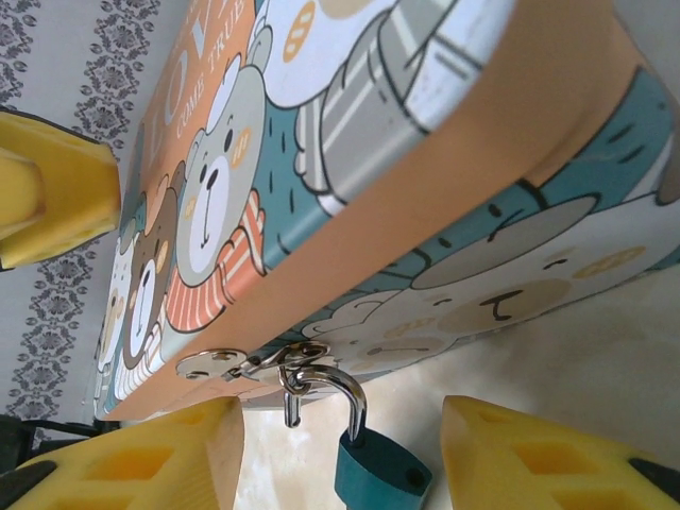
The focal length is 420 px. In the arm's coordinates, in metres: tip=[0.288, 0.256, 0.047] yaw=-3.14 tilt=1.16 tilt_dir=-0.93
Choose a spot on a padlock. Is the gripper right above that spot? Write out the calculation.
Padlock: at (378, 475)
Where the gripper would land: (365, 417)
Gap right in the image ≈ -0.006 m (as if seen from straight overhead; perspective puts the point's pixel right of the landing spot)
Gap up in the image ≈ -0.013 m
Image right, in the arm's axes = (cos(yaw), sin(yaw)) = (cos(-3.14), sin(-3.14)) = (-1.000, -0.002)
Image up, in the arm's axes = (-sin(yaw), cos(yaw)) = (0.002, -1.000)
Move = gap right × image right + gap up × image up = -0.006 × (-1.000, -0.002) + (-0.013) × (0.002, -1.000) = (0.006, 0.013) m
Target = tip + move = (0.288, 0.256) + (0.006, 0.013) = (0.294, 0.269) m
Length of the move = √(0.006² + 0.013²) = 0.014 m
Lined up (within 0.02 m)? 0.014 < 0.02, so yes
